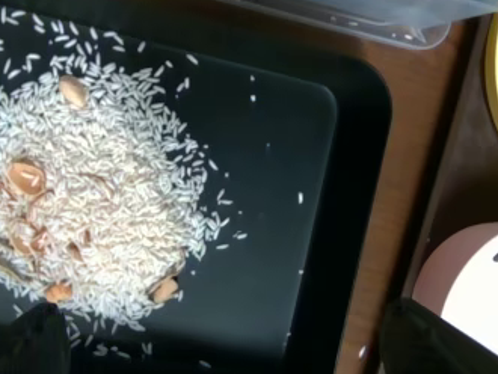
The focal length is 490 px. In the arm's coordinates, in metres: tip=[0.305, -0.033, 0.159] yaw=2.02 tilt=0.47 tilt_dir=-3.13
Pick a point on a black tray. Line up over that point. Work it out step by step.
Black tray: pixel (359, 207)
Going straight down, the gripper lands at: (151, 206)
Offset right in the picture ≈ 0.103 m
Offset up in the picture ≈ 0.001 m
Picture right, in the arm's axes = (cos(yaw), sin(yaw)) = (cos(2.02), sin(2.02)) = (-0.434, 0.901)
Picture up, in the arm's axes = (-sin(yaw), cos(yaw)) = (-0.901, -0.434)
Move = offset right · picture right + offset up · picture up = 0.103 · (-0.434, 0.901) + 0.001 · (-0.901, -0.434) = (-0.046, 0.092) m
Target = tip + move = (0.305, -0.033) + (-0.046, 0.092) = (0.259, 0.059) m
Length of the move = √((-0.046)² + 0.092²) = 0.103 m
Already lined up (within 0.02 m)? 0.103 ≥ 0.02, so no
